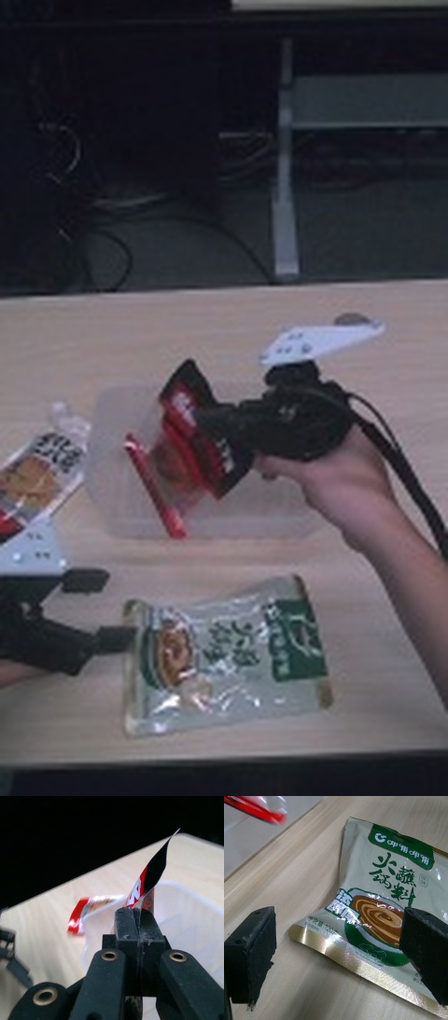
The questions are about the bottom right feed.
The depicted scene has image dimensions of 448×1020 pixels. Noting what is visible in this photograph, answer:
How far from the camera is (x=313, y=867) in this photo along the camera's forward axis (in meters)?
0.190

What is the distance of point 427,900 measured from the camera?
0.189 meters

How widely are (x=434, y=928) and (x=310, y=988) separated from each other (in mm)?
89

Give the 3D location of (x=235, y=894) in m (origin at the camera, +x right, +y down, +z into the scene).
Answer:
(-0.081, -0.011, 0.158)

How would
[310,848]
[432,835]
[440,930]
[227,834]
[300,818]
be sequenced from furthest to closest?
[432,835]
[300,818]
[310,848]
[227,834]
[440,930]

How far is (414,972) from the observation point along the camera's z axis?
0.148m

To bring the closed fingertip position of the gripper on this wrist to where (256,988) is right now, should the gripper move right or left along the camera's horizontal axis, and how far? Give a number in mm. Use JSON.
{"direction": "left", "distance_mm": 30}

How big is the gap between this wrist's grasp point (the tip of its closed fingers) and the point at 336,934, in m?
0.030

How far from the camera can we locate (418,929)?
0.299 ft

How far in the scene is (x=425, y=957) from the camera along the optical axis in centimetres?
8.7

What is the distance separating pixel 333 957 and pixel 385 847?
0.425 feet

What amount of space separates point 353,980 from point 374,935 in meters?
0.035

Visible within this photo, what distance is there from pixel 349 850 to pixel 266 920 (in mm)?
133

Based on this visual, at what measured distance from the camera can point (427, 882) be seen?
0.203 meters

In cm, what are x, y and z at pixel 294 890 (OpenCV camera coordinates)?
(-3.6, -1.5, 17.2)

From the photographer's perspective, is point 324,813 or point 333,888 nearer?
point 333,888

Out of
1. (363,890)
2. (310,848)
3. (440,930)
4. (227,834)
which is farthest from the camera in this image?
(310,848)

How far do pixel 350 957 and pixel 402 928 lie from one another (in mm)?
49

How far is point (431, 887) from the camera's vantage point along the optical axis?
0.201m

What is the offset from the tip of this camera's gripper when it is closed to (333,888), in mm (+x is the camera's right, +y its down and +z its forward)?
(-3, -25, 68)

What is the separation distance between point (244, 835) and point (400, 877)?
14.0cm

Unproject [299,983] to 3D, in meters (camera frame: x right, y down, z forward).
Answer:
(-0.025, 0.050, 0.134)

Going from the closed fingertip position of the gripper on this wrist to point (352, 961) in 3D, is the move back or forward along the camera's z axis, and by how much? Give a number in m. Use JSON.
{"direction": "forward", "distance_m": 0.027}

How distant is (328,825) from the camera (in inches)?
8.94

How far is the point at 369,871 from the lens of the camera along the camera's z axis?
7.22 inches

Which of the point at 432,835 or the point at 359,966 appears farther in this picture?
the point at 432,835

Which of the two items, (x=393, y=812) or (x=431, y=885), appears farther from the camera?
(x=393, y=812)
